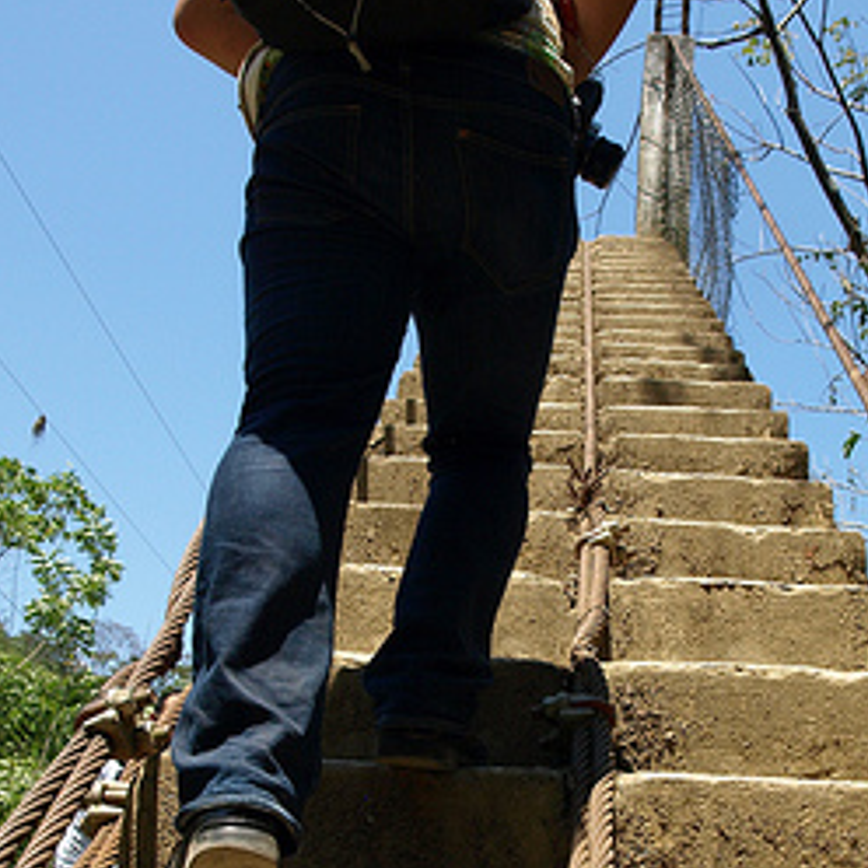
From the viewpoint of this photo, the blue jeans is 1.82 metres away.
The physical length of the jeans pocket seen at (519, 204) comes to roughly 0.16 metres.
The z-distance from the camera to the jeans pocket seen at (519, 204) is 1.87 metres.
